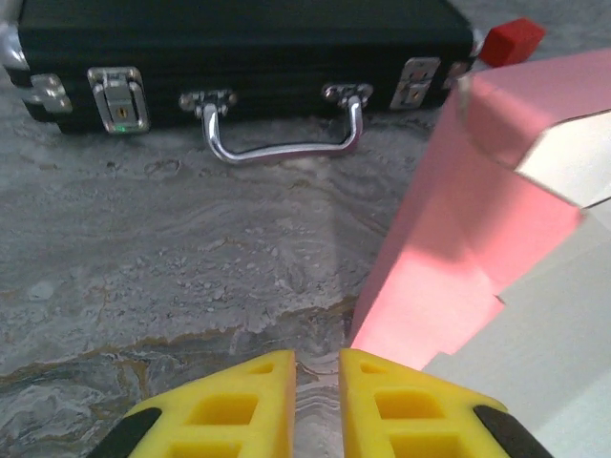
Suppose the image is cut in two down the middle and only the right piece is saved. Is the silver latch at <117, 88> in the saved piece?

no

If someone behind the camera can't find the handle at <211, 105>, should I say check to the left or right of the block at <512, 42>?

left

Which way, left or right, is the wrong direction to pan the camera to centre the handle at <211, 105>?

right

Are both of these false from the camera's view: 'the block at <512, 42> is right of the gripper' and 'the gripper is left of the block at <512, 42>'?

no

Suppose someone pokes the hard case at <119, 66> so it slides left in the picture; does it go away from the centre or toward the centre of the frame?

away from the centre

